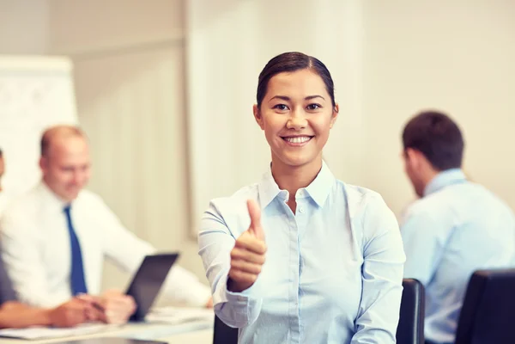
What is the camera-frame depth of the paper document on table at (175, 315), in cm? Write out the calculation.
Opposite edges: (147, 315), (213, 317)
Physical size across the view ≈ 23.3 cm
Apparent size = sqrt((213 - 147)^2 + (317 - 315)^2) = 66 px
Focal length ≈ 780 px
Distance = focal length * physical size / apparent size = 780 * 23.3 / 66 = 275.4 cm
